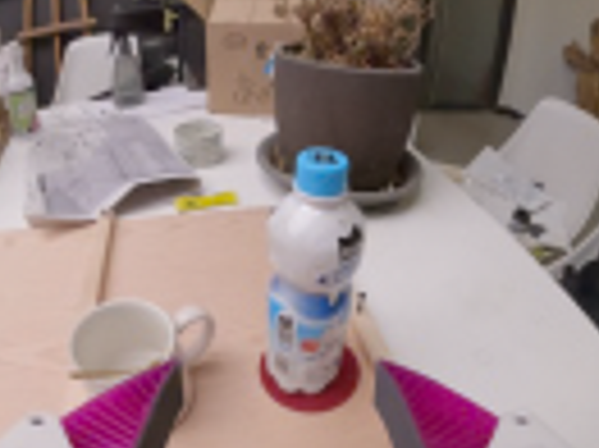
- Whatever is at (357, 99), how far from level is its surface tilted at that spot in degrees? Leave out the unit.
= 87
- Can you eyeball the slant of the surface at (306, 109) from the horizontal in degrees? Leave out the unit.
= 85
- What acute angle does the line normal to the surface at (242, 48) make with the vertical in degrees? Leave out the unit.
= 90
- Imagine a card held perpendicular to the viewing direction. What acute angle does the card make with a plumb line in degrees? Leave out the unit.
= 34
